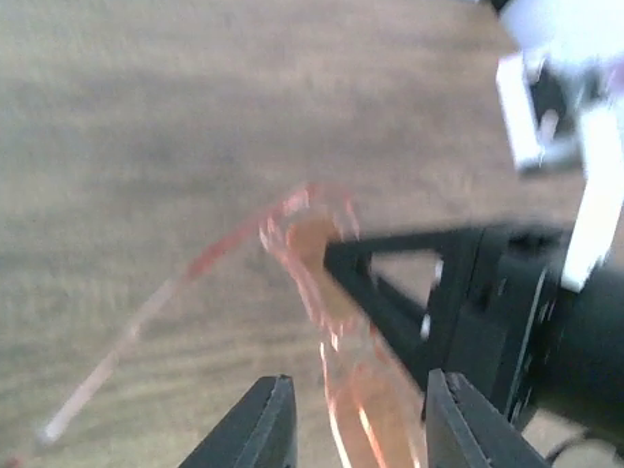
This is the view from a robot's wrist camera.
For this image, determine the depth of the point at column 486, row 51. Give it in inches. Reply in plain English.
The estimated depth of the point at column 486, row 51 from the camera is 23.9 inches.
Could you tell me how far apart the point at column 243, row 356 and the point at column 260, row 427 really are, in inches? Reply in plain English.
The distance separating the point at column 243, row 356 and the point at column 260, row 427 is roughly 9.2 inches.
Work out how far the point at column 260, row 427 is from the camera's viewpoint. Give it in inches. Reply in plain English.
The point at column 260, row 427 sits 2.9 inches from the camera.
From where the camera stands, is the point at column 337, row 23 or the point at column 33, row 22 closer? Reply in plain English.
Comparing the point at column 337, row 23 with the point at column 33, row 22, the nearer to the camera is the point at column 33, row 22.
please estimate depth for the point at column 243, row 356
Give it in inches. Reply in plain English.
Along the camera's viewing axis, the point at column 243, row 356 is 11.9 inches out.
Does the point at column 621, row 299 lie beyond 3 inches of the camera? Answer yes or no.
yes
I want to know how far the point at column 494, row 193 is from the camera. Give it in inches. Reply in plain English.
The camera is separated from the point at column 494, row 193 by 18.5 inches.
